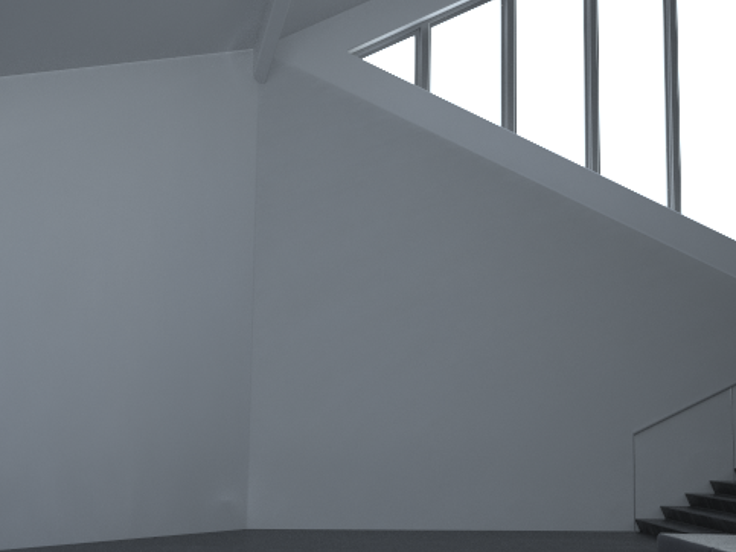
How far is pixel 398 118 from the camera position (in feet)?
58.1

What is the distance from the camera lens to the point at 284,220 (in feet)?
55.9

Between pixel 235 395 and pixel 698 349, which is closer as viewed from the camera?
pixel 235 395

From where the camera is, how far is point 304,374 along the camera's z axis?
55.5 feet

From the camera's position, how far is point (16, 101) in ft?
43.7

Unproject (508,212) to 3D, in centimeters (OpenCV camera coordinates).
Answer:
(185, -85, 1809)

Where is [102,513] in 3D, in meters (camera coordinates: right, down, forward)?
(-2.78, 2.48, 14.12)

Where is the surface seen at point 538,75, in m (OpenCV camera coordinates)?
(2.39, -2.83, 19.14)

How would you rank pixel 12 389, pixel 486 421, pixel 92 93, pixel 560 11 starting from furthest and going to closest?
1. pixel 560 11
2. pixel 486 421
3. pixel 92 93
4. pixel 12 389

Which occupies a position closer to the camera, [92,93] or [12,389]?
[12,389]

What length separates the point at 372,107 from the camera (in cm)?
1760

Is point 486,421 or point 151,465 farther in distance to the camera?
point 486,421

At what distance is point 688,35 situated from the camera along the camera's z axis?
20.0 m

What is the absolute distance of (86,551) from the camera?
1294cm

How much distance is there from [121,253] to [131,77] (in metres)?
2.02

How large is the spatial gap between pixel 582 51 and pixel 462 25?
1.85 m

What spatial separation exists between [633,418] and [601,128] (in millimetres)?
4108

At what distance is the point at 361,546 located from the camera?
1445 centimetres

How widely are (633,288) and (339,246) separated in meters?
4.19

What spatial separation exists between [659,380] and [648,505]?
1.66 meters

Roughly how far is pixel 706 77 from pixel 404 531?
8169 millimetres

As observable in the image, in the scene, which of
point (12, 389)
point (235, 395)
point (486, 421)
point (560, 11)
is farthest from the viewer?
point (560, 11)

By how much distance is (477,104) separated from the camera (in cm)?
1879
